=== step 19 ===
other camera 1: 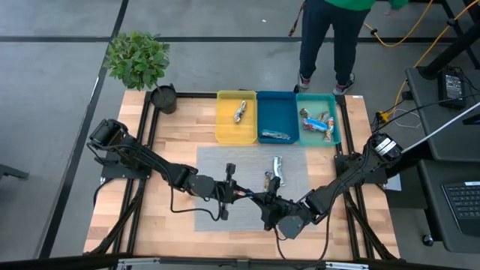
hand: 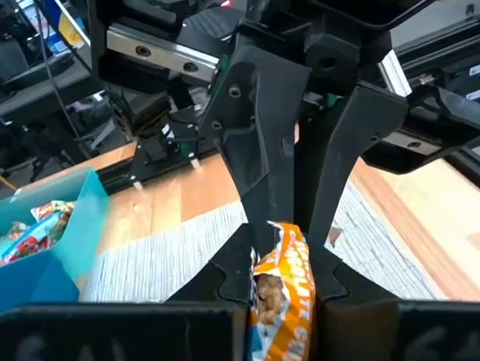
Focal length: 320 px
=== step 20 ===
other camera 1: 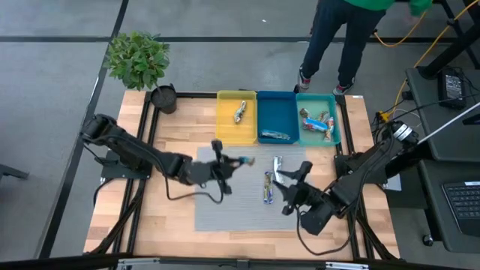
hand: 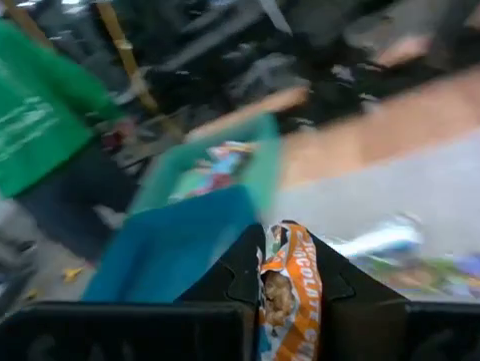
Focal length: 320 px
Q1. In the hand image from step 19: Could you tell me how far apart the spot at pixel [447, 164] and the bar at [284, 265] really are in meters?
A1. 0.376 m.

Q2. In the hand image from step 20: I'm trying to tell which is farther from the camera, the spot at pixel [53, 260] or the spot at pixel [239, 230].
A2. The spot at pixel [53, 260].

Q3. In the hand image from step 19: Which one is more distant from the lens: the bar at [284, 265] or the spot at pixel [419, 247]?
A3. The spot at pixel [419, 247].

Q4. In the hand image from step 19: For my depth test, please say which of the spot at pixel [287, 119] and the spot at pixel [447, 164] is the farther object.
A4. The spot at pixel [447, 164].

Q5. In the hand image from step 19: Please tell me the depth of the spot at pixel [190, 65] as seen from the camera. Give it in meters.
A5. 0.149 m.

